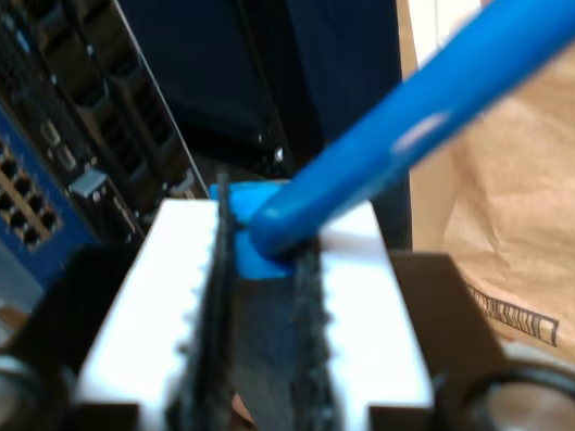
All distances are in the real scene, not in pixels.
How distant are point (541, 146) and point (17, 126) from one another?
0.293 metres

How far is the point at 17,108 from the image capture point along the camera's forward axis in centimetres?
35.2

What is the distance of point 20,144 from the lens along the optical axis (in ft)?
1.184

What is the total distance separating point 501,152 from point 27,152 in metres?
0.277

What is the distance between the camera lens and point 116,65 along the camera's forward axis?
382 millimetres

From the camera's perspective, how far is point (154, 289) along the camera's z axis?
0.084 metres

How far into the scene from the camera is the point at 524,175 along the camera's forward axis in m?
0.406

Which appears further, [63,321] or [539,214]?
[539,214]

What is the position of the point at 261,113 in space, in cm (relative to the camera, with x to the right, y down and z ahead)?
(-2.2, -8.6, 55.7)

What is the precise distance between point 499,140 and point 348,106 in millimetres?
165

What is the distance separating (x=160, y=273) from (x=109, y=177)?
0.331 m

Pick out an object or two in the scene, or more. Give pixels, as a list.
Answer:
- cable (416,117)

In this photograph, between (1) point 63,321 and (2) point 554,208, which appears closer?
(1) point 63,321

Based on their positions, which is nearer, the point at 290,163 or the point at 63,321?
the point at 63,321

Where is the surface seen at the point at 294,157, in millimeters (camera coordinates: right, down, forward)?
(6, -49, 567)

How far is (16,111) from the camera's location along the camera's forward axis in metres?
0.352

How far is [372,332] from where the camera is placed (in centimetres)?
7.7

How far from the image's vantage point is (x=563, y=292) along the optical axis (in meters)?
0.439
